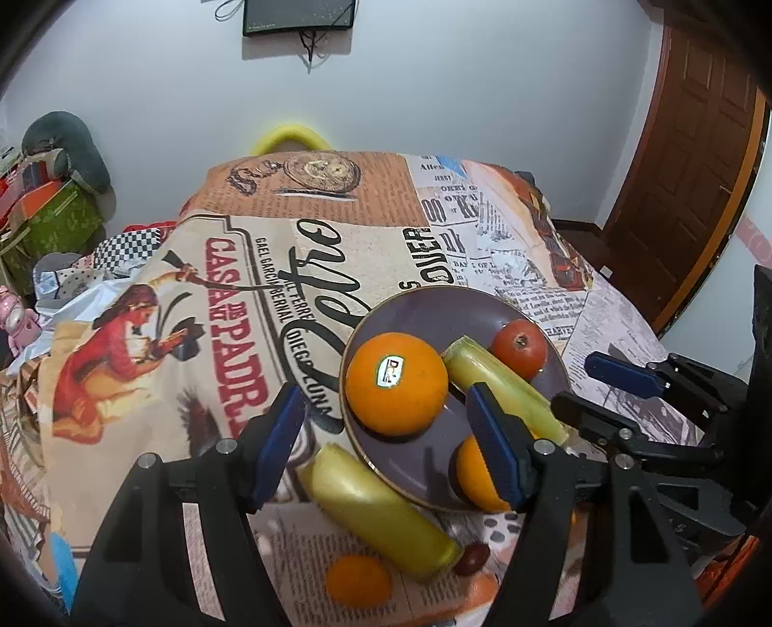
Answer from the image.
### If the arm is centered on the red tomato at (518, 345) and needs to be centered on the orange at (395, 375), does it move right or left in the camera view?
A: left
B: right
A

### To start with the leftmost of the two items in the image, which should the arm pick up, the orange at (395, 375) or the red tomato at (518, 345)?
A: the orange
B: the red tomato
A

